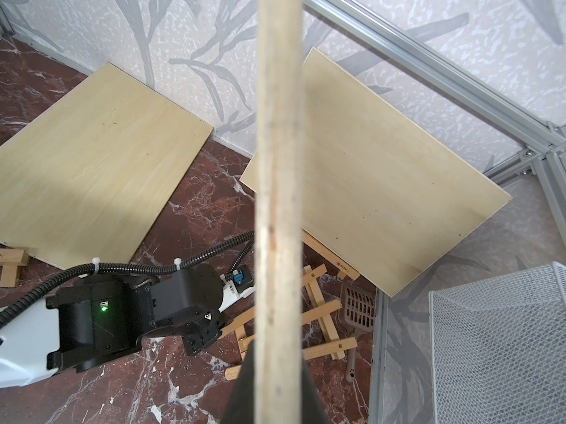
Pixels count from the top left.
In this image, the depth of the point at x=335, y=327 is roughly 56.2 centimetres.
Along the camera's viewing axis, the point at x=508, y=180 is 52.2 centimetres out.
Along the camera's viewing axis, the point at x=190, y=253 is 51.1 centimetres out.
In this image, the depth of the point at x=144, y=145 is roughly 55.5 centimetres.
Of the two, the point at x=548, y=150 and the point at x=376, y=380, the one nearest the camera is the point at x=548, y=150.
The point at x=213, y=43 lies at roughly 49.9 centimetres from the camera.
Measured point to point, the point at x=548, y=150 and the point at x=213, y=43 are 66.5 centimetres apart.
